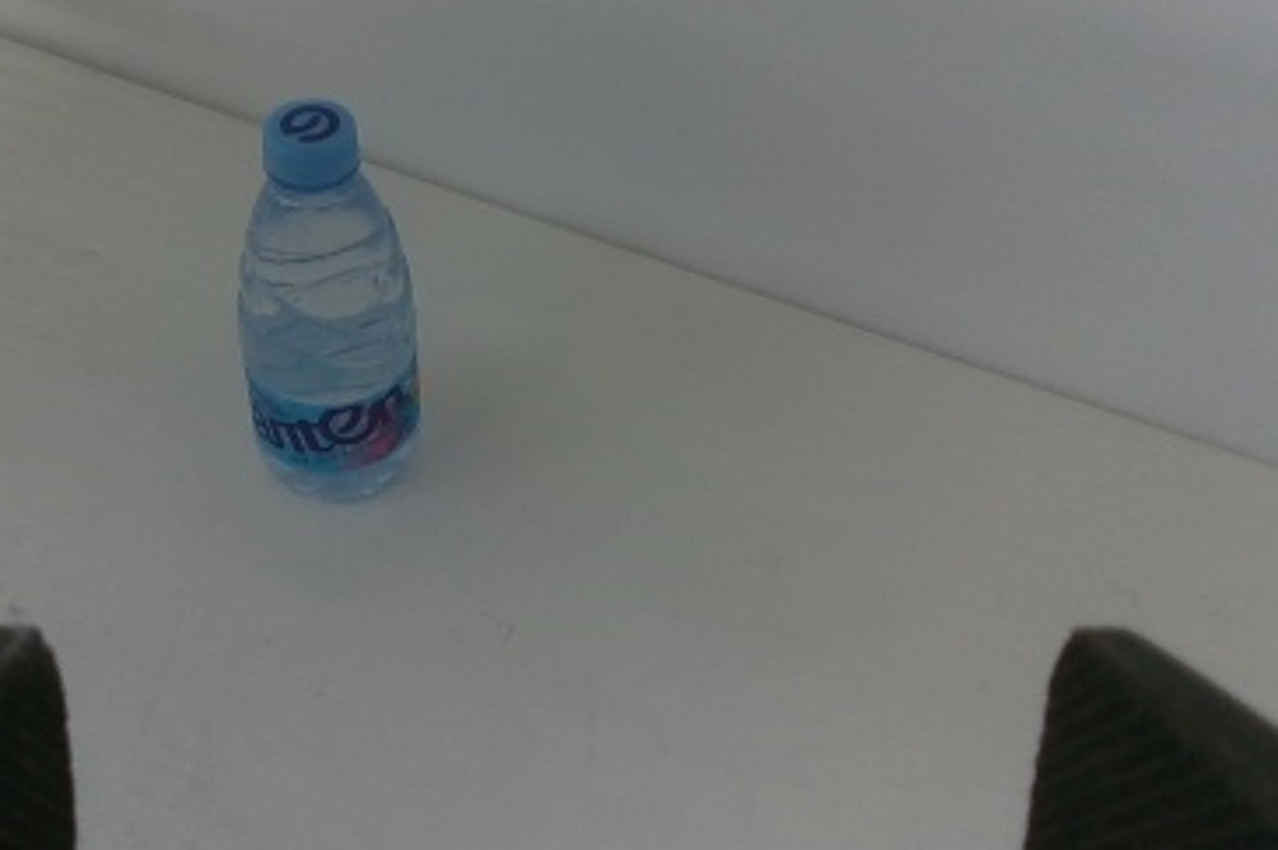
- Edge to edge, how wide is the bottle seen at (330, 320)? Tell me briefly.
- I'd say 6.1 centimetres.
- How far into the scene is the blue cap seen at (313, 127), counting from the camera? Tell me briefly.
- Somewhere near 53.0 centimetres.
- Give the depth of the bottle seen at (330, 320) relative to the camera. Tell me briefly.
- It's about 55.5 centimetres away.
